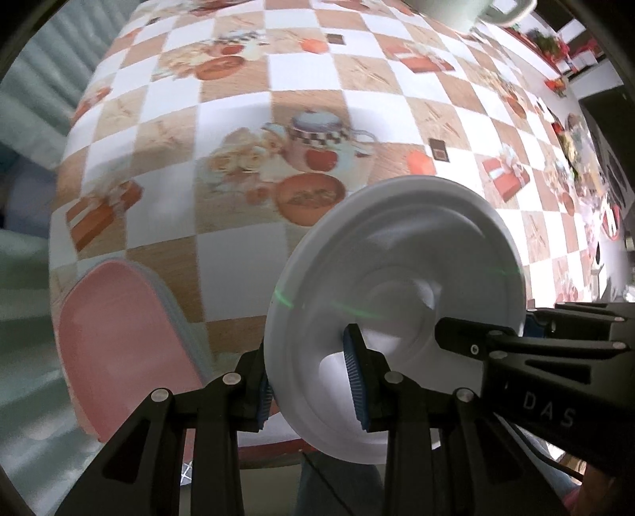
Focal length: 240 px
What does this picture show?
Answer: A black gripper holds a white bowl over a table with a checkered, teapot-patterned tablecloth, with a pink object to the left.
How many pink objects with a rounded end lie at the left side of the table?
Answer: One
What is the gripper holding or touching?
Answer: A white bowl
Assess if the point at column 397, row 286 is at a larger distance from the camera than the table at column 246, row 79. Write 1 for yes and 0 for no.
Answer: 0
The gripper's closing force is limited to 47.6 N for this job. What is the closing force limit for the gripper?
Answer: The closing force limit is 47.6 N.
